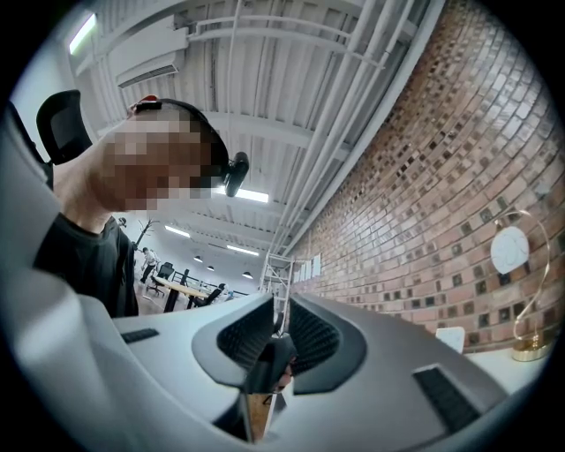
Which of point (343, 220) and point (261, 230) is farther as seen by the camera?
point (261, 230)

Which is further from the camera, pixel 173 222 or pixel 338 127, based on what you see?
pixel 173 222

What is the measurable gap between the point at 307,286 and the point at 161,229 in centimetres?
624.5

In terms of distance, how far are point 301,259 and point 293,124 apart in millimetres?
2267

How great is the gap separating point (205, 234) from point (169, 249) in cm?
180.1

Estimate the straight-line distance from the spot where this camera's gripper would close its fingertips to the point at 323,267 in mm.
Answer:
1585

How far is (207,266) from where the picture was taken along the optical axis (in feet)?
14.606

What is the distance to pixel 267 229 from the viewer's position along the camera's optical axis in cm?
423.9

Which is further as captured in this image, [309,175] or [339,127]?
[309,175]

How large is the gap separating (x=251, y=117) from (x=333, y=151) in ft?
3.942

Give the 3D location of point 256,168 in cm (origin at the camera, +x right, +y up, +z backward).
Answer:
(-47.1, 104.8, -230.6)

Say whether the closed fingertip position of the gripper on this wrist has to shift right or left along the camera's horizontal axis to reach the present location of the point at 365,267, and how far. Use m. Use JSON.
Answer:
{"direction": "right", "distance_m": 0.620}

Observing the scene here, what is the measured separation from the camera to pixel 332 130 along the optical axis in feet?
3.844

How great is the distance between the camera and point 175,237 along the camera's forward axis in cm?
461.6

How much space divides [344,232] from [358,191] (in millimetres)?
435

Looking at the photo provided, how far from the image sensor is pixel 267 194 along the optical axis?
206.4 centimetres

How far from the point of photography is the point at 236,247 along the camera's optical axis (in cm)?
450.3

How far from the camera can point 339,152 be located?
4.950 ft

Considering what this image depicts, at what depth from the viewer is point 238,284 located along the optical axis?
4.391 metres

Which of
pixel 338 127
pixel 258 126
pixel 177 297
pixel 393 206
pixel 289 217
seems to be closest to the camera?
pixel 393 206

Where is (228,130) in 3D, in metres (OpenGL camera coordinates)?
(-0.753, 1.329, -1.555)

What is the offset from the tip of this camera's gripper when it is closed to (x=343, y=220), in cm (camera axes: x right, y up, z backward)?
(66.6, 10.8, -124.6)

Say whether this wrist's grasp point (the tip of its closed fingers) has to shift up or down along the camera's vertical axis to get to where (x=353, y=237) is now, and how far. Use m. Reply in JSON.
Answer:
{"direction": "down", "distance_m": 0.059}

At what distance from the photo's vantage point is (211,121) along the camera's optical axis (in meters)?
1.481

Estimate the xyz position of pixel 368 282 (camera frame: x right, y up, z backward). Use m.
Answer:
(0.598, -0.399, -0.789)

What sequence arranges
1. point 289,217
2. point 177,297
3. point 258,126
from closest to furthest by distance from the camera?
point 258,126 → point 177,297 → point 289,217

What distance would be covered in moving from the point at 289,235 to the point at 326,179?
7.248 feet
